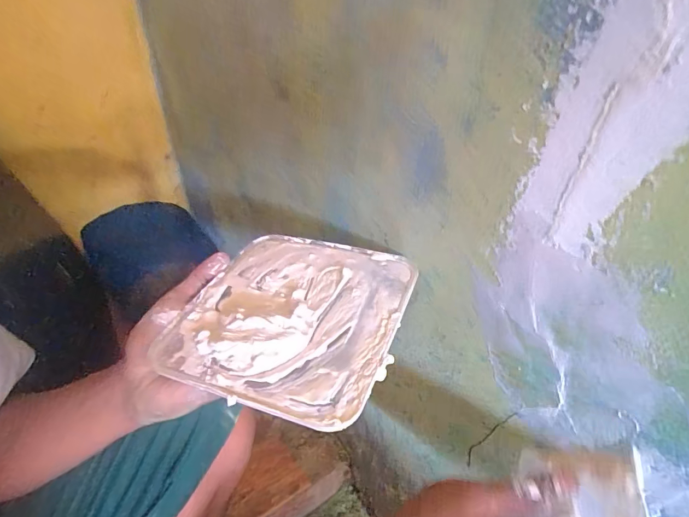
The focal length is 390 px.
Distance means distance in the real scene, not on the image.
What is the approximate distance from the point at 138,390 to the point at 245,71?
0.392 meters

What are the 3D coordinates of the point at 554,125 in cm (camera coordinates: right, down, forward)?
(10.8, -6.8, 19.9)

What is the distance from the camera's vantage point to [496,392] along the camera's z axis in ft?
0.967

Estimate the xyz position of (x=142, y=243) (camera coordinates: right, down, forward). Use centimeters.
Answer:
(-49.7, -3.7, 97.1)

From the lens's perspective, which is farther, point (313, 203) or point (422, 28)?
point (313, 203)

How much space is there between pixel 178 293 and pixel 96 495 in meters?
0.205

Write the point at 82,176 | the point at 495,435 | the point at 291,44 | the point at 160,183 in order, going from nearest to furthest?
the point at 495,435
the point at 291,44
the point at 82,176
the point at 160,183

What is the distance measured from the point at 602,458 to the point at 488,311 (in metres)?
0.109

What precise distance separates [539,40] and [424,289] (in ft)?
0.636

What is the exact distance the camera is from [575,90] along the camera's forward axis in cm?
18.6

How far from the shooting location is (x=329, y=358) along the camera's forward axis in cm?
25.9

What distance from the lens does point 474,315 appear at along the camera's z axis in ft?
0.949

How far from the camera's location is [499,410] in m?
0.298

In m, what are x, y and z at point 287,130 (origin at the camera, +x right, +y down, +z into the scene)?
(-0.063, -0.143, 0.440)

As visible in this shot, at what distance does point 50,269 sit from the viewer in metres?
0.838

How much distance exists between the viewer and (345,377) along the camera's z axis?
24.3 cm

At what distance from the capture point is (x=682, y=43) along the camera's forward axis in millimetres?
151

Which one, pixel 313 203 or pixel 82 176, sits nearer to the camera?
pixel 313 203

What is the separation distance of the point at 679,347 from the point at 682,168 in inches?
3.30

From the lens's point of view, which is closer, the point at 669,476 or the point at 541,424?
the point at 669,476

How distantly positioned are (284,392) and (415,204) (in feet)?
0.560

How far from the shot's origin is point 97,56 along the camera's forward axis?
0.934 metres

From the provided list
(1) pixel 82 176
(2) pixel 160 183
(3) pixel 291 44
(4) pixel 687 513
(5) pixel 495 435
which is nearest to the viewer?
(4) pixel 687 513
